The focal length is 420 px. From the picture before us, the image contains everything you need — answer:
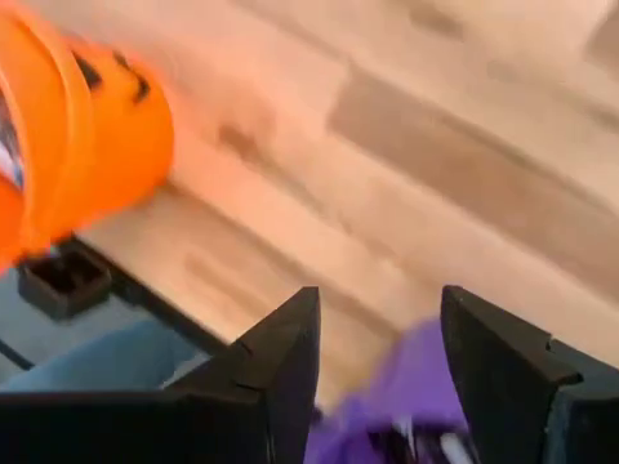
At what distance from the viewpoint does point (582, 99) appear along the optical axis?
0.200 m

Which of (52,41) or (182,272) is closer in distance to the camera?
(52,41)

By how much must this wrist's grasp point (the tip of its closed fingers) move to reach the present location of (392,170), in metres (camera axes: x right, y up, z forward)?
(0.030, 0.055, 0.140)

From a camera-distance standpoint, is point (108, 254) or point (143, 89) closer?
point (143, 89)

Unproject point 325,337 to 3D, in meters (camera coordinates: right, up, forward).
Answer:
(0.012, -0.074, 0.296)

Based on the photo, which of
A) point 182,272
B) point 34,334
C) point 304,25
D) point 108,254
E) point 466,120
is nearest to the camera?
point 466,120

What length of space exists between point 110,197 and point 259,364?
22.8 cm

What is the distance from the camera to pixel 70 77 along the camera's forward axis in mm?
213

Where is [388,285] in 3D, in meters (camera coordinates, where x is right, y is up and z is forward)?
(0.052, -0.035, 0.267)

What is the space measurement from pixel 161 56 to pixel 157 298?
0.598 ft

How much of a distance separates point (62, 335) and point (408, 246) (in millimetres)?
1862

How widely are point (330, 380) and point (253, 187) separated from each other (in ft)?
0.490

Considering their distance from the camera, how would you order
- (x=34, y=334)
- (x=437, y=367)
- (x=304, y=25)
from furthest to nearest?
(x=34, y=334) → (x=304, y=25) → (x=437, y=367)

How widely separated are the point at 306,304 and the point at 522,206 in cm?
18.1

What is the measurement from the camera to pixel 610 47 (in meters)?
0.190

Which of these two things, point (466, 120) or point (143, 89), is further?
point (143, 89)

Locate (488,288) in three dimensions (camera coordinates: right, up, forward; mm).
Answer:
(108, -34, 243)

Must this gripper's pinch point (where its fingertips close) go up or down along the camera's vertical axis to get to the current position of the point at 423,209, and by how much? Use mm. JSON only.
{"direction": "up", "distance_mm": 32}

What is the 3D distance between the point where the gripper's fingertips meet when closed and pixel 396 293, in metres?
0.164

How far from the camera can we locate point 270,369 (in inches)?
2.54

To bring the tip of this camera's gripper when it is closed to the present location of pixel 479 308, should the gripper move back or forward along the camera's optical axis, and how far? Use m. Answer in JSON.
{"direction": "back", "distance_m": 0.021}

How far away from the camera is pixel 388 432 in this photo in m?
0.249

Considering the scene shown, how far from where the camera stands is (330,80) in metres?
0.247

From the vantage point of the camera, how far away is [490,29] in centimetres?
20.8

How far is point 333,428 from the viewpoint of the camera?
17.4cm

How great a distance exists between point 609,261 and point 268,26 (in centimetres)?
23.7

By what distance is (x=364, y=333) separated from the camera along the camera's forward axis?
283mm
